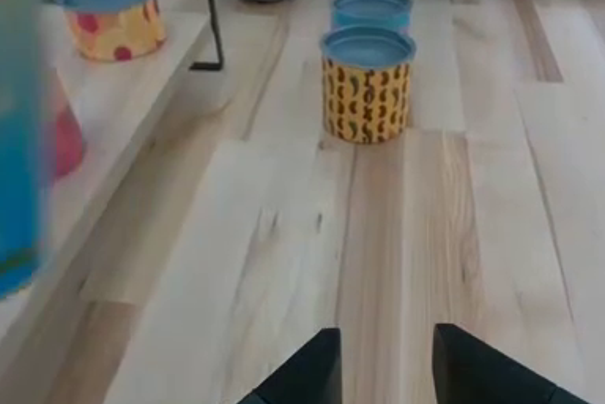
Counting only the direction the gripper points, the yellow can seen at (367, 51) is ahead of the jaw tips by 27.1 cm.
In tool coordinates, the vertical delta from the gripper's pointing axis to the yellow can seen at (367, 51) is 7.0 cm up.
